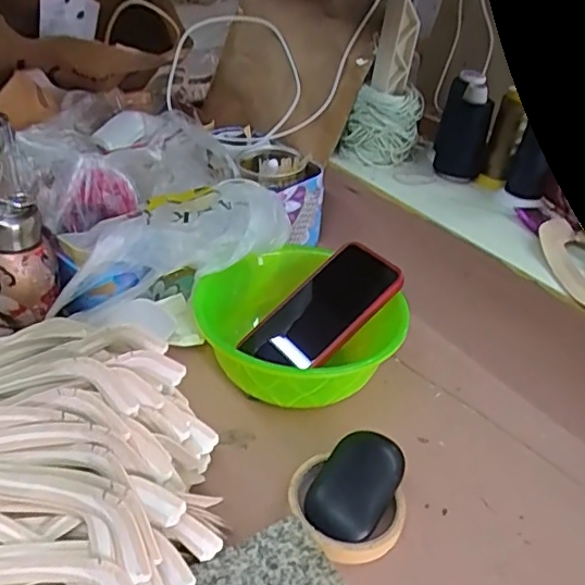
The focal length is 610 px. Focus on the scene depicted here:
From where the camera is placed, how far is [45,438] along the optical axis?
0.40 metres

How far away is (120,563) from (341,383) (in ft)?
0.73

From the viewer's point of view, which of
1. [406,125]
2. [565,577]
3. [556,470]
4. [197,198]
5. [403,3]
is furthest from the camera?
[406,125]

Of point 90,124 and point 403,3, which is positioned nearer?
point 403,3

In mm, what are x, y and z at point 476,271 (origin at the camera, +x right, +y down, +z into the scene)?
(197, -23, 657)

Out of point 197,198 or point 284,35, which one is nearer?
point 197,198

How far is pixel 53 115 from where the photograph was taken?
0.77 m

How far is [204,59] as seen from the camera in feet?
3.55

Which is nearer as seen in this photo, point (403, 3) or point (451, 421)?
point (451, 421)

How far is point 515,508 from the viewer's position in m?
0.49

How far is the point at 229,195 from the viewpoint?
0.62 m

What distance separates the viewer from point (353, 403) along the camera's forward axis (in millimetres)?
560

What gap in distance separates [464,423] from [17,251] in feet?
1.40

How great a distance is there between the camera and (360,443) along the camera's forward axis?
1.594 feet

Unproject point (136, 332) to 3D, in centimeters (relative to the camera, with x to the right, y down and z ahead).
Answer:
(-12.7, 3.2, 49.9)

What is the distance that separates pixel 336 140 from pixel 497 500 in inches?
19.04

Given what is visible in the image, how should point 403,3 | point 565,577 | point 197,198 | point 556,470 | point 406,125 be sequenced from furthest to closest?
point 406,125, point 403,3, point 197,198, point 556,470, point 565,577

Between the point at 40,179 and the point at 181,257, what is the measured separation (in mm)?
205

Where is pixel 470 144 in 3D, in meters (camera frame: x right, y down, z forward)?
(0.218, -0.182, 0.752)

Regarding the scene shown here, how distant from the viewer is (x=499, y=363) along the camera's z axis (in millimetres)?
645

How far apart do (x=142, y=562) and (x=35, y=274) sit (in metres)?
0.30

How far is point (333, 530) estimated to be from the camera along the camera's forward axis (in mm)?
445

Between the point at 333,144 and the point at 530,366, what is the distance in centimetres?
37.2
